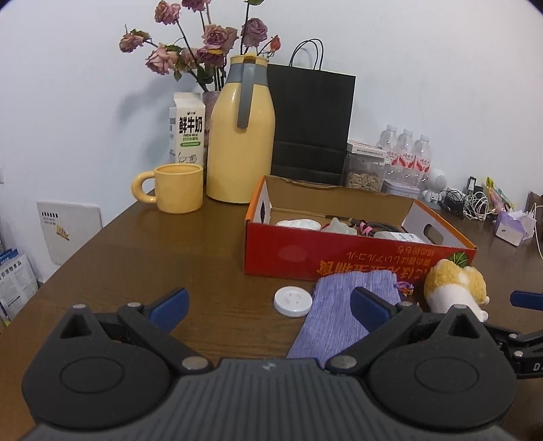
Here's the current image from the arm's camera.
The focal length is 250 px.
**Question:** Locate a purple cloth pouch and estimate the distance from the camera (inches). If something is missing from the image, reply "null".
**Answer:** column 343, row 305, 9.0 inches

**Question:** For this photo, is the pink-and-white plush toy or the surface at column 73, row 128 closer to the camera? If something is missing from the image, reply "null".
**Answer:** null

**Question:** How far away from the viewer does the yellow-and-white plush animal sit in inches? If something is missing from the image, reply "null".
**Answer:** 8.8 inches

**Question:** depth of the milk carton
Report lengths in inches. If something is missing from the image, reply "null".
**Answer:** 21.3 inches

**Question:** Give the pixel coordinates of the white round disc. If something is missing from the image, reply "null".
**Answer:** column 293, row 301

